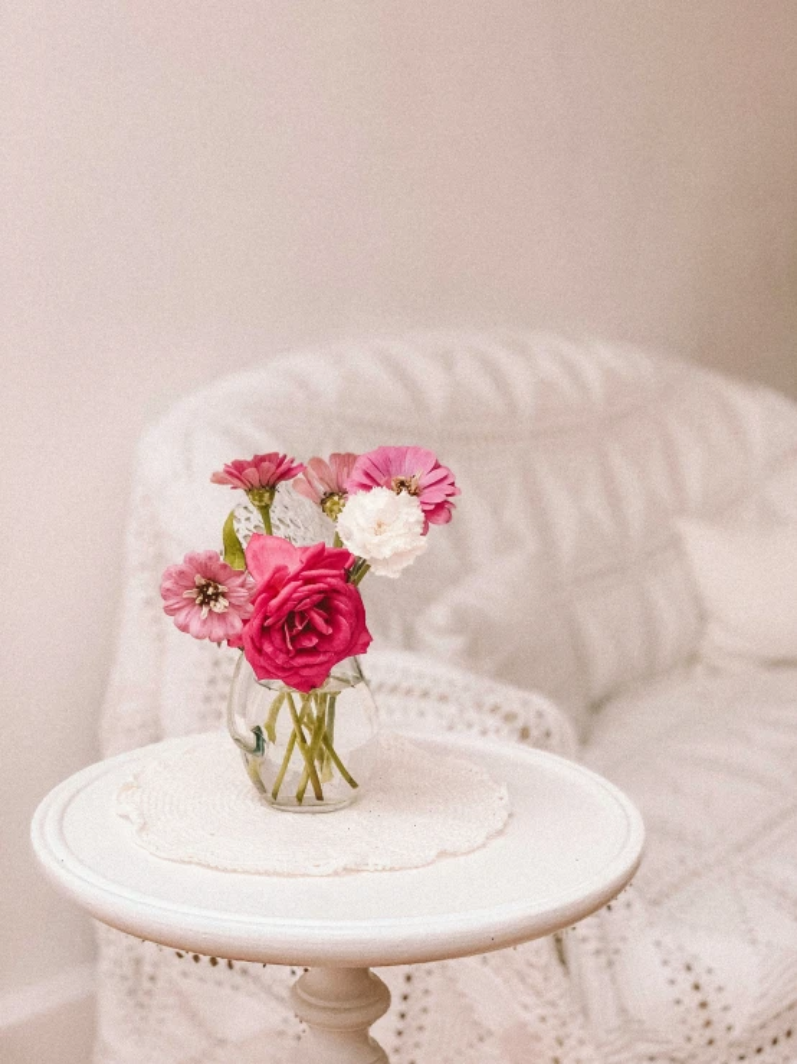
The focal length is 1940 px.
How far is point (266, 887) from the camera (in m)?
1.193
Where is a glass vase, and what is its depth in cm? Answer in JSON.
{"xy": [305, 737], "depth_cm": 126.9}
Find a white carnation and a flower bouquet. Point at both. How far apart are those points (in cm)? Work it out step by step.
White carnation: at (383, 529), depth ≈ 122.9 cm
Flower bouquet: at (308, 611), depth ≈ 120.5 cm
Gap across the image ≈ 6.9 cm
Depth gap = 122.9 - 120.5 = 2.4 cm
Total distance = √(gap across the image² + depth gap²) = √(6.9² + 2.4²) = 7.3 cm
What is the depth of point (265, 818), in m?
1.280
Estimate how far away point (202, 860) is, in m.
1.218
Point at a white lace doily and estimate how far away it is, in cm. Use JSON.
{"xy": [289, 842], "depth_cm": 124.1}
